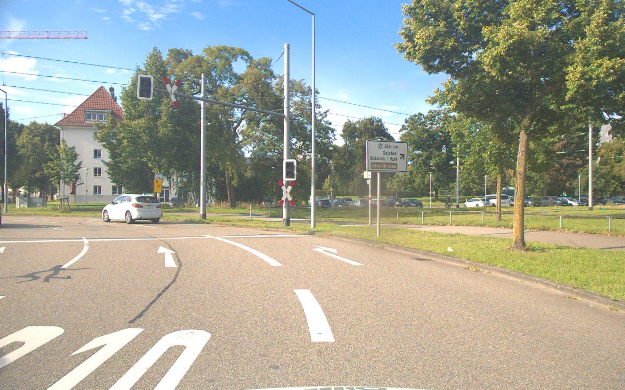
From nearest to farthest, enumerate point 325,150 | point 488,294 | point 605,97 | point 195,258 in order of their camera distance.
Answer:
1. point 488,294
2. point 195,258
3. point 605,97
4. point 325,150

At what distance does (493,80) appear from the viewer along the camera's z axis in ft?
50.1

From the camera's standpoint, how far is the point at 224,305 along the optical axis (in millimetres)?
7229

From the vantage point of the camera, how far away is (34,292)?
7.85m

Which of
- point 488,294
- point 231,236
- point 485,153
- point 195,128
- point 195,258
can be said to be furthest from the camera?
point 195,128

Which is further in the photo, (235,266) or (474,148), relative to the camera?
(474,148)

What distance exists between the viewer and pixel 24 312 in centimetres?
664

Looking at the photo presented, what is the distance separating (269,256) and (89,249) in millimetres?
5160

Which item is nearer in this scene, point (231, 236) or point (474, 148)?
point (231, 236)

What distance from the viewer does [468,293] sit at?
27.6ft

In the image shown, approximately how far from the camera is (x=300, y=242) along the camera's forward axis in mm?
17445

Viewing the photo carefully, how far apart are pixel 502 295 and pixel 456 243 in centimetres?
886

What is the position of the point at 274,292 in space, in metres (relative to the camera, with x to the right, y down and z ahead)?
(-0.67, 1.50, 8.21)

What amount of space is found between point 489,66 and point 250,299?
328 inches

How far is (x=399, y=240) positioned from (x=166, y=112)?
22602mm

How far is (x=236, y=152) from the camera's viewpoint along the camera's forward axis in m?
44.3

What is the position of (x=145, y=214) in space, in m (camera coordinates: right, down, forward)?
(-9.23, 1.16, 28.12)

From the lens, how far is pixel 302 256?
1330 cm

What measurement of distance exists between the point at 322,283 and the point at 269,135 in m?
46.3

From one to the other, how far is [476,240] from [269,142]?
36.8 meters

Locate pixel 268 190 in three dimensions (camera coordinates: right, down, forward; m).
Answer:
(-5.10, -0.09, 54.72)

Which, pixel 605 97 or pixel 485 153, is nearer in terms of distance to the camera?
pixel 605 97

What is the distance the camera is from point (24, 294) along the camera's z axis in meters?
7.70
